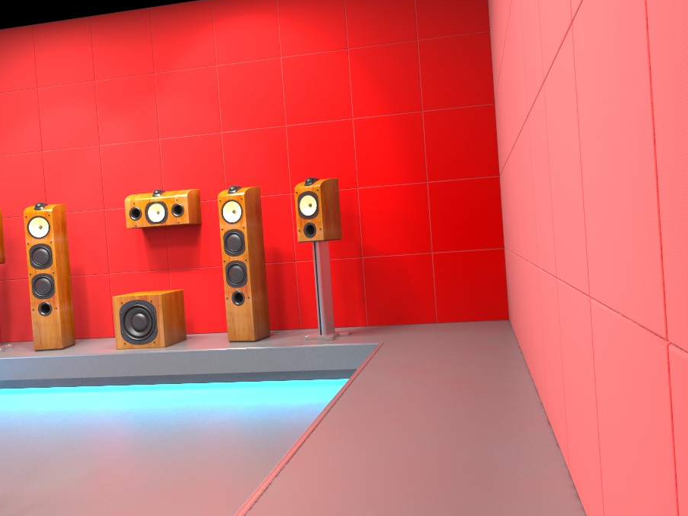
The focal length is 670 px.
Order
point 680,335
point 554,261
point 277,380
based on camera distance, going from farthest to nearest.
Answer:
point 277,380, point 554,261, point 680,335

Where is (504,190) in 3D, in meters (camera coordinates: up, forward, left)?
(0.42, 4.16, -0.99)

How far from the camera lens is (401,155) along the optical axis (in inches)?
188

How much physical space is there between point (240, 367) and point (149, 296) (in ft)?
2.75

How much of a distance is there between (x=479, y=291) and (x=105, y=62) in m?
3.32

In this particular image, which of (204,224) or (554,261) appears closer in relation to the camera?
(554,261)

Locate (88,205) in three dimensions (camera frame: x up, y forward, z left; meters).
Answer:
(0.41, 5.25, 2.00)

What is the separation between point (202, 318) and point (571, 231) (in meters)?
4.05

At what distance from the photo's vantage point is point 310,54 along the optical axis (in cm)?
486

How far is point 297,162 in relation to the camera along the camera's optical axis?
16.1 feet

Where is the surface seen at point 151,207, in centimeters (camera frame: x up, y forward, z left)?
(37, 490, 141)

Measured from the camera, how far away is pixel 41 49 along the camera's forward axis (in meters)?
5.27

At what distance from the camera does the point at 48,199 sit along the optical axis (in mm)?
5307

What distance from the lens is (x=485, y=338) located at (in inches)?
156

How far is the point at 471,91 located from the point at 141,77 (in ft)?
8.16

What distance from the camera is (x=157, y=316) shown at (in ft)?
14.8

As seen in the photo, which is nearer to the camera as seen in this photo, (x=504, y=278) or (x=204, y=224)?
(x=504, y=278)

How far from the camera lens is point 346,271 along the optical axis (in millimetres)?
4874

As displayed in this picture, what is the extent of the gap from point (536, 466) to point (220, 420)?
2.06 metres

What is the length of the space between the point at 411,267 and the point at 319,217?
0.86m

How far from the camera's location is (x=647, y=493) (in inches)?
34.6

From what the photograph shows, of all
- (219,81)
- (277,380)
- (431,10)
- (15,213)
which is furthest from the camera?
(15,213)

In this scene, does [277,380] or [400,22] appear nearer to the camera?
[277,380]
